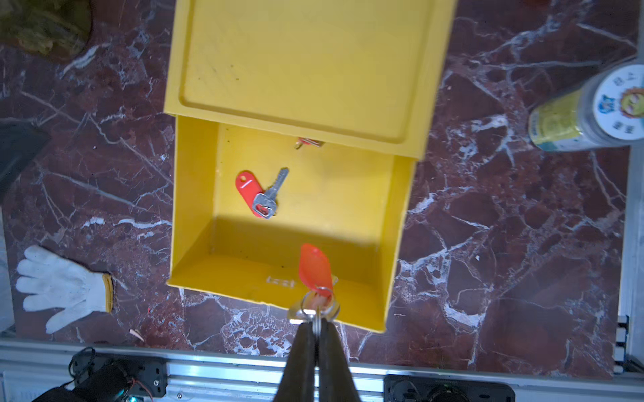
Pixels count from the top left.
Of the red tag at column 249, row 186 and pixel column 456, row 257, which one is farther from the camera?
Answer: pixel column 456, row 257
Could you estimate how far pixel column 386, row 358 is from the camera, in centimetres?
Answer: approx. 39.1 centimetres
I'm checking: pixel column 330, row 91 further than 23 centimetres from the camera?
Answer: no
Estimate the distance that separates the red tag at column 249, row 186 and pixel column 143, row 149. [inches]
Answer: approx. 12.3 inches
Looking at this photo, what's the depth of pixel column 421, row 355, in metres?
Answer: approx. 0.384 metres
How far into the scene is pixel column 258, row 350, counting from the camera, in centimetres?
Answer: approx. 41.7 centimetres
